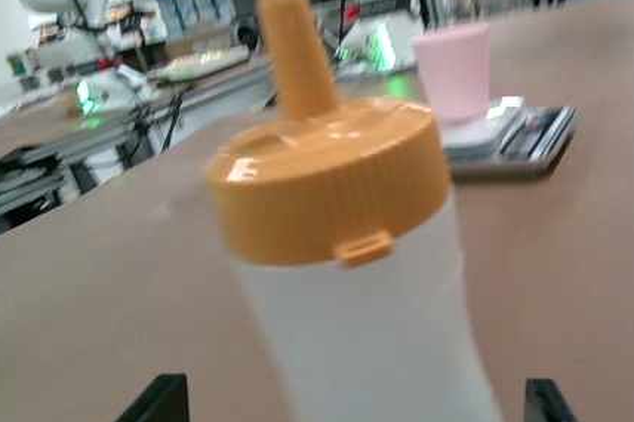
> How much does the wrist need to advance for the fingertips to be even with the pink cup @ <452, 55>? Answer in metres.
0.387
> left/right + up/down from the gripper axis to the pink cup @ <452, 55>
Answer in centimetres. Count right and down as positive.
(+6.4, -13.2)
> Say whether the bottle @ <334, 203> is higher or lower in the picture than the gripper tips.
higher
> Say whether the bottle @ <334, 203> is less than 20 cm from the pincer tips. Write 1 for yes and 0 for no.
1
